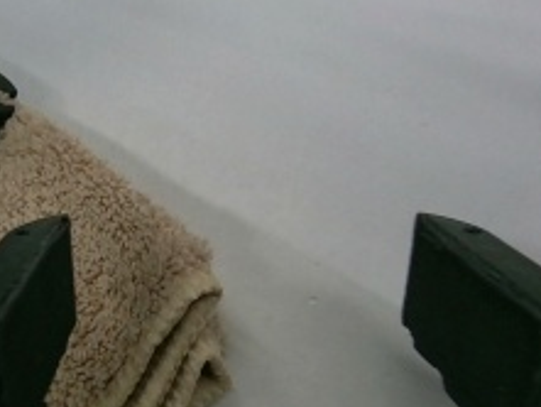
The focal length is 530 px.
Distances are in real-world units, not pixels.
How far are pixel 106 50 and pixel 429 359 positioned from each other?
15.2 centimetres

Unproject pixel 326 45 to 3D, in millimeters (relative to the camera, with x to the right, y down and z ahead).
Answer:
(17, -51, 177)

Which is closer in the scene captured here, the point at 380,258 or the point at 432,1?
the point at 380,258

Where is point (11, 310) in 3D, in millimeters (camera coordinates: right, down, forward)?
(-33, 14, 63)

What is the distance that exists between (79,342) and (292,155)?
83mm

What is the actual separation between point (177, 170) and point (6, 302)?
0.096 meters

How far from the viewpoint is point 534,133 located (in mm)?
151

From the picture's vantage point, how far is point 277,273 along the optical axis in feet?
0.446

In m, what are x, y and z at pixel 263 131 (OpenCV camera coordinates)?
(-0.003, -0.022, 0.161)

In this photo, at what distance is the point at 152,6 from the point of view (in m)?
0.198

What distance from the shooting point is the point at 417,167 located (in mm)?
149

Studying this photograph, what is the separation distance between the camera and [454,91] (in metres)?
0.162

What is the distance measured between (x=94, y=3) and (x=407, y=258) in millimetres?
155

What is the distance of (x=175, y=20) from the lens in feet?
0.631

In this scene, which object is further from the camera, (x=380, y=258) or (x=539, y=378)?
(x=380, y=258)

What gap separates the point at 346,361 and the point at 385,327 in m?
0.012

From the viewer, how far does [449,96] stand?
6.34 inches

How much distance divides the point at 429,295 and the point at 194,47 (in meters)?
0.126

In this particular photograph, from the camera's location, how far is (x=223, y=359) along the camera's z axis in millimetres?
124

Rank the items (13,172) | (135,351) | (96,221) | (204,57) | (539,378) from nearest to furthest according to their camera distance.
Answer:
(539,378)
(135,351)
(96,221)
(13,172)
(204,57)

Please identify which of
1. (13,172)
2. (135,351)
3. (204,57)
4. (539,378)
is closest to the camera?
(539,378)

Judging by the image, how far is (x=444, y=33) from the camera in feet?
0.572

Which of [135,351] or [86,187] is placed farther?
[86,187]
